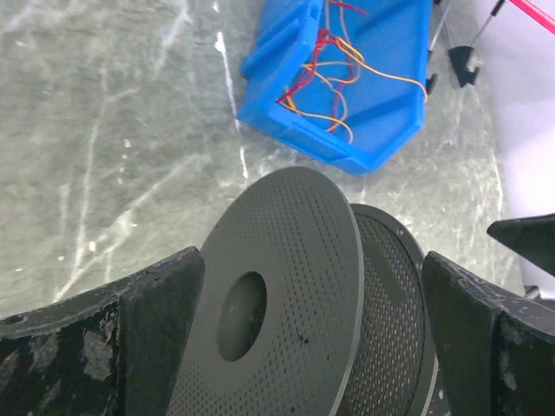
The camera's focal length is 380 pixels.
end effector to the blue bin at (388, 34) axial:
14.1 in
